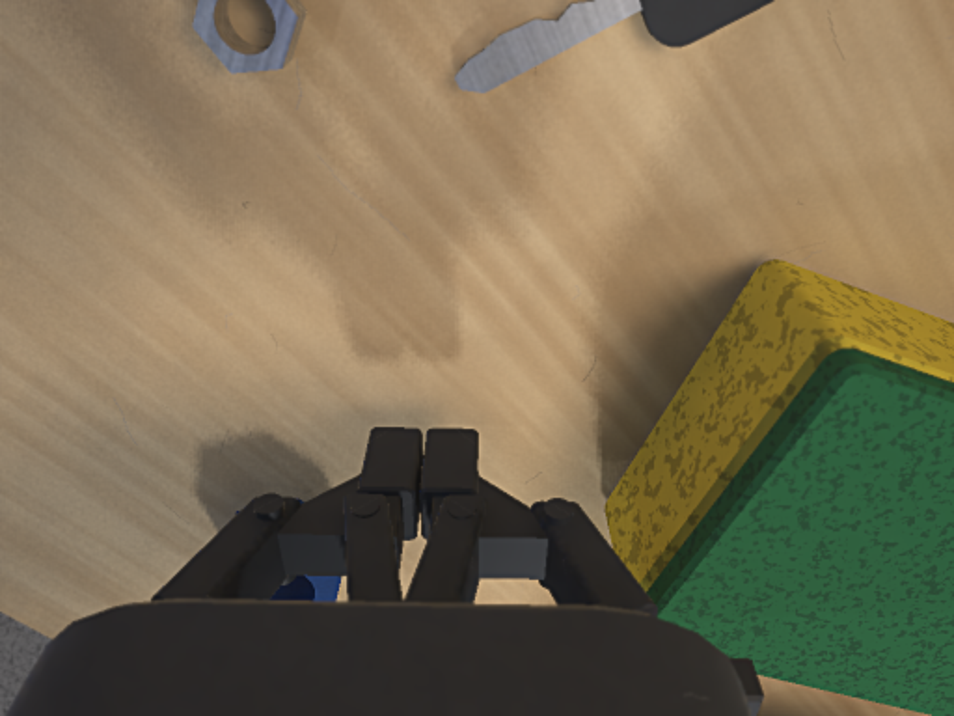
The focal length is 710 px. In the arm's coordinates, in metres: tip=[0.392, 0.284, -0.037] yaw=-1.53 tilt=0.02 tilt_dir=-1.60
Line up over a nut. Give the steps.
Nut: pixel (239, 49)
Where the gripper would land: (428, 410)
Error right in the picture ≈ -0.024 m
Error up in the picture ≈ 0.069 m
Picture right, in the arm's axes = (cos(yaw), sin(yaw)) = (cos(-1.53), sin(-1.53)) = (0.041, -0.999)
Picture up, in the arm's axes = (-sin(yaw), cos(yaw)) = (0.999, 0.041)
Move = error right × picture right + error up × picture up = -0.024 × (0.041, -0.999) + 0.069 × (0.999, 0.041) = (0.068, 0.027) m
New position = tip + move = (0.392, 0.284) + (0.068, 0.027) = (0.460, 0.311) m
Distance to move = √(0.068² + 0.027²) = 0.073 m
Lined up already (within 0.02 m)? 0.073 ≥ 0.02, so no
